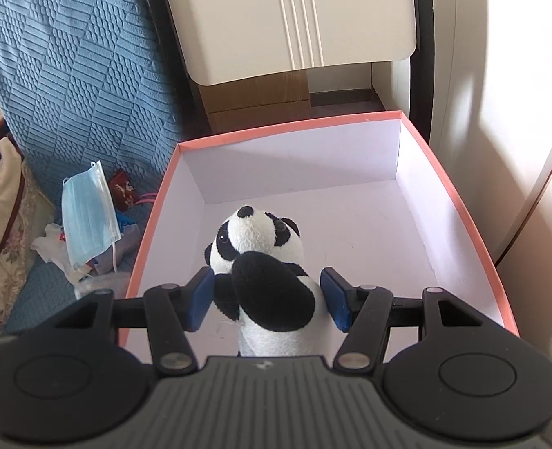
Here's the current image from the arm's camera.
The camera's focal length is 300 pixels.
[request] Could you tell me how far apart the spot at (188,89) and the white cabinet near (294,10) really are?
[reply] 16.6 centimetres
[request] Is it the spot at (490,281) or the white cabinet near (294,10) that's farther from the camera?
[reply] the white cabinet near (294,10)
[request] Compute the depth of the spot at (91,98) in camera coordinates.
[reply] 35.9 centimetres
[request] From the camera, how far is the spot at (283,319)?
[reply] 11.0 centimetres
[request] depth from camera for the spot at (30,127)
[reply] 38.4 centimetres
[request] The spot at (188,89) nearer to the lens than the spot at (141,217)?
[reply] yep
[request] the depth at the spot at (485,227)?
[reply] 41.6 centimetres
